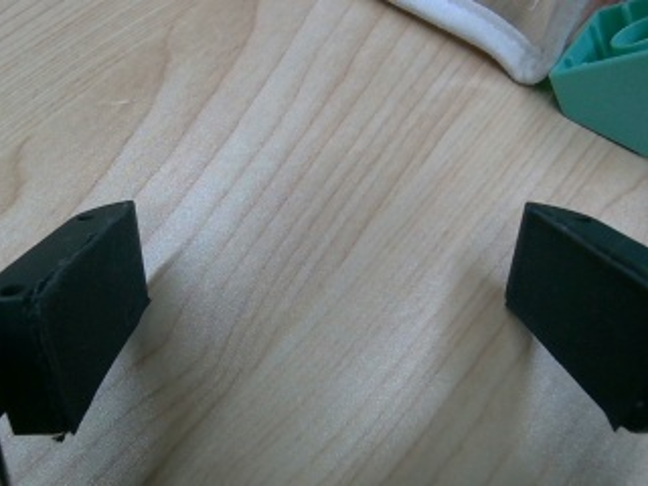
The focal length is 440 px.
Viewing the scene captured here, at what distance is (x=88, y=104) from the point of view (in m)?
0.118

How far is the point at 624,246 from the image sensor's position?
0.077 meters

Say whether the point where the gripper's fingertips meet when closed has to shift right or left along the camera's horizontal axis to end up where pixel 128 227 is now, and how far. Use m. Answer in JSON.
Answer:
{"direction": "left", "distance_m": 0.035}

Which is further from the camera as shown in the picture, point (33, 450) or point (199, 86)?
point (199, 86)

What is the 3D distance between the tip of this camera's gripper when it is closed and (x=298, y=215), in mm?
6

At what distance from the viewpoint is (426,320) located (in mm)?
102

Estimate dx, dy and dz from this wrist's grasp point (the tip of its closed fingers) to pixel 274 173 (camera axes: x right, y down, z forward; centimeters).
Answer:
(-1.2, -1.4, 0.6)

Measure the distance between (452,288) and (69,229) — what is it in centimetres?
8.2

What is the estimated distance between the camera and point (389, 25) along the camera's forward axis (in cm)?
13.5

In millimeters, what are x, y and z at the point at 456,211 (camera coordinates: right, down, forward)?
(33, -8, 113)

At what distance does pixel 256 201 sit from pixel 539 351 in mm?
75

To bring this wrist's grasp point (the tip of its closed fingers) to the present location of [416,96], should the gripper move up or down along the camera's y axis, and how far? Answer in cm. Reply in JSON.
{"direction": "up", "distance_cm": 3.7}

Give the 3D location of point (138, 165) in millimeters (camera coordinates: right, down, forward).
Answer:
(-48, -20, 112)

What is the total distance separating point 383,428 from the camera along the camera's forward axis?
0.093 m

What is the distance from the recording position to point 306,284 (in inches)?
4.07

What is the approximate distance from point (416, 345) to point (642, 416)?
0.137 feet

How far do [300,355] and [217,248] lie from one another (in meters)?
0.032

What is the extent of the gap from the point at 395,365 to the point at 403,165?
5.1 cm

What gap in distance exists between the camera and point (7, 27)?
0.411ft

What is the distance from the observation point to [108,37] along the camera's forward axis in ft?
0.415

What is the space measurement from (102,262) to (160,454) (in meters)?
0.044

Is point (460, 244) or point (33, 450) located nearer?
point (33, 450)

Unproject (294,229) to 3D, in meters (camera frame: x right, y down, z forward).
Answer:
(-0.007, -0.003, 0.108)

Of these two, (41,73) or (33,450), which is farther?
(41,73)

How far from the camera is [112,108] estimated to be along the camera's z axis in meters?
0.118
